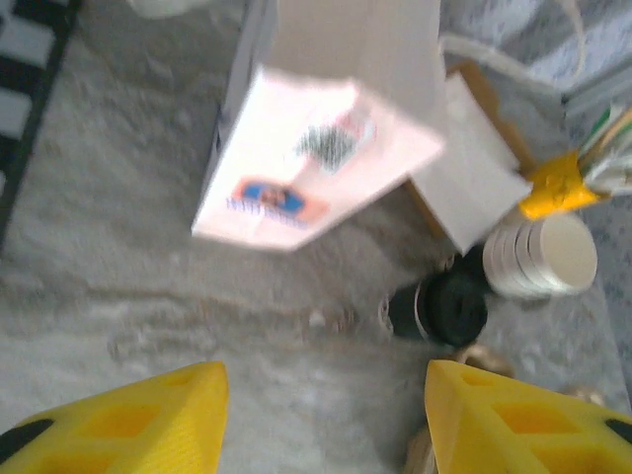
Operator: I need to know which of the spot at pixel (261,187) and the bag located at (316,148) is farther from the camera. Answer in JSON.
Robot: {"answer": "spot at pixel (261,187)"}
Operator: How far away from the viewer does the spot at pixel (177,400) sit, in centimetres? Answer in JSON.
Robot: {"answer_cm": 7.0}
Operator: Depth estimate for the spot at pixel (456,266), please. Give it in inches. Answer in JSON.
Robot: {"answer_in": 20.9}
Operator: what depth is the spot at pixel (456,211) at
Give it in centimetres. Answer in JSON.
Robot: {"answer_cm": 51.3}
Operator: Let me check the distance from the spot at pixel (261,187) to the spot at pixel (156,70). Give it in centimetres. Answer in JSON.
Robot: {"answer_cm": 27.3}
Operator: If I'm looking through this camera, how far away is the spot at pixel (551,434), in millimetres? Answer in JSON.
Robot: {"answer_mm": 59}
